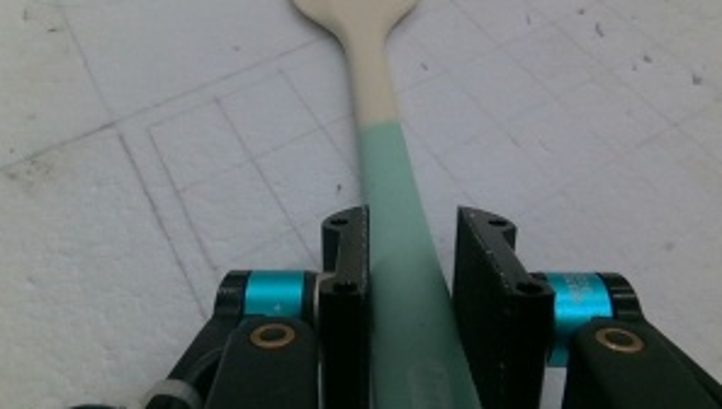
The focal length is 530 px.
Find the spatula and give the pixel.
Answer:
(382, 181)

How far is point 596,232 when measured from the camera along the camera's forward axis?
121mm

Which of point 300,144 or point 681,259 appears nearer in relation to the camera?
point 681,259

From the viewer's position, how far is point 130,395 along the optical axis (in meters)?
0.101

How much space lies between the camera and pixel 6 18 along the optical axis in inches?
6.59

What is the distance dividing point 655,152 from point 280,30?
0.110 meters

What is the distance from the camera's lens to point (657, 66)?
15.1 centimetres

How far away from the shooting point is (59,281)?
0.380 feet

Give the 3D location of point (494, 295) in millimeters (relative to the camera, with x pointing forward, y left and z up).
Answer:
(76, -19, -13)

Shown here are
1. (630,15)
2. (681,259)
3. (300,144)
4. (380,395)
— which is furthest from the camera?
(630,15)

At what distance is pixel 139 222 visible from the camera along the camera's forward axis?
124 millimetres

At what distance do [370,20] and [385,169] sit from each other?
2.26 inches

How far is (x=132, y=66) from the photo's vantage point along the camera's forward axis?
0.154 metres

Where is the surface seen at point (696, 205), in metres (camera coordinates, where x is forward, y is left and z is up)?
(0.124, -0.080, 0.000)

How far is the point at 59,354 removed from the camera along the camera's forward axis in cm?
10.6

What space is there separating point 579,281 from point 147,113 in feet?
0.385

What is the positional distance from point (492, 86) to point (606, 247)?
0.179 ft

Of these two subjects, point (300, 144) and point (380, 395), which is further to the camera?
point (300, 144)
